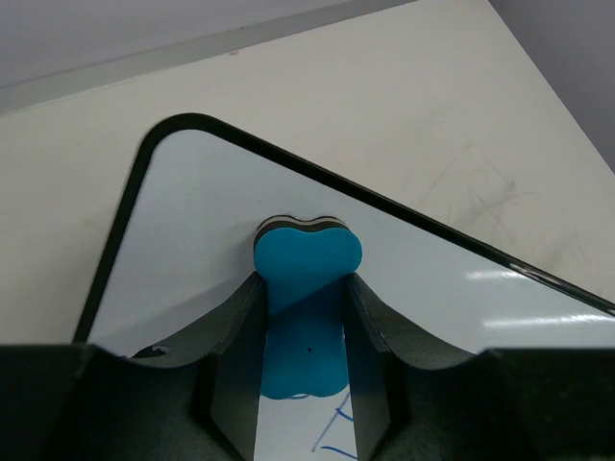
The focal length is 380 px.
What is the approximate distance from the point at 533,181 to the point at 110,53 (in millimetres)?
446

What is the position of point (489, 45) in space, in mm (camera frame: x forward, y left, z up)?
(492, -237, 252)

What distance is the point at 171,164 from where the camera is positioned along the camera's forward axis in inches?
5.27

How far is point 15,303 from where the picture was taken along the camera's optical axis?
21.9cm

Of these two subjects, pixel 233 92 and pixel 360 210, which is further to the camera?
pixel 233 92

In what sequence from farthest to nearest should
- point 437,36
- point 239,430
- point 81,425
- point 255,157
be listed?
1. point 437,36
2. point 255,157
3. point 239,430
4. point 81,425

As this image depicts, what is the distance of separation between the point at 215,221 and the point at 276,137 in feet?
0.654

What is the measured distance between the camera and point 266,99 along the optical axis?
0.333 m

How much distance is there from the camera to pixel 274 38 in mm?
360

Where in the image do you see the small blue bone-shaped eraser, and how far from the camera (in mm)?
[305,307], 138 mm

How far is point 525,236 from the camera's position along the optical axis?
0.401 meters

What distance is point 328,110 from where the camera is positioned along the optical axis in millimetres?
355

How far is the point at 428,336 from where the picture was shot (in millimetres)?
86

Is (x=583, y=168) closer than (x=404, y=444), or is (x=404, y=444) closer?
(x=404, y=444)

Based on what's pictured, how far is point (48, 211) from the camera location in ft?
0.787

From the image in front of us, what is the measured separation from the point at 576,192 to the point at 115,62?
20.21 inches

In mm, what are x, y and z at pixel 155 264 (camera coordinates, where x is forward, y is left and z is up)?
(144, 59, -11)

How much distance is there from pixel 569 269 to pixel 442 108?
227 millimetres
